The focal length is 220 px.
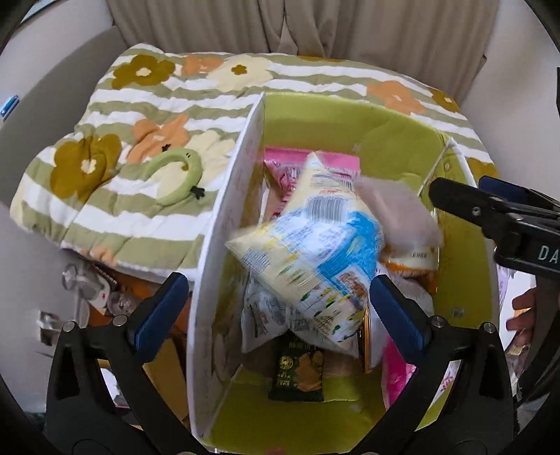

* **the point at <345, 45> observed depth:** 850 millimeters
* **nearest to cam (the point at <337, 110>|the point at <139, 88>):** the point at <337, 110>
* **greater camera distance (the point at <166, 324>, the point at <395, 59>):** the point at <395, 59>
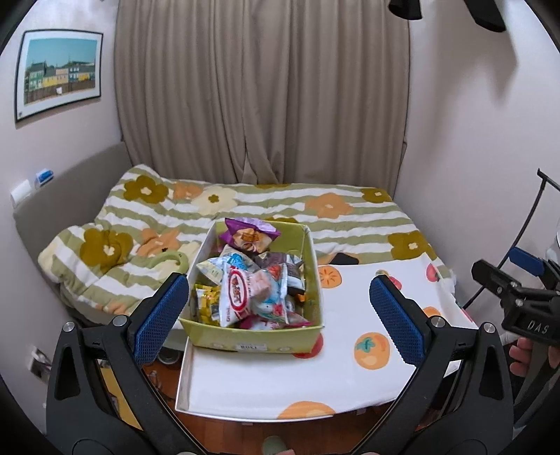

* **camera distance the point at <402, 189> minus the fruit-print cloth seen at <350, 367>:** 1102 millimeters
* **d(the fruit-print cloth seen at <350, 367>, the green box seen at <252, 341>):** 236 millimeters
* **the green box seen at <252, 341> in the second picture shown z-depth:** 356 millimeters
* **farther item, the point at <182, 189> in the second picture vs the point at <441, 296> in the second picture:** the point at <182, 189> in the second picture
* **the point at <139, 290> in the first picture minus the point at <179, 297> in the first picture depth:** 818 millimeters
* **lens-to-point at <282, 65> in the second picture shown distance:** 1165 millimeters
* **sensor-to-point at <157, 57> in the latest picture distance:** 1029 millimeters
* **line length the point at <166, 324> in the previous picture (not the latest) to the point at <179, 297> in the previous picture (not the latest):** 18 millimeters
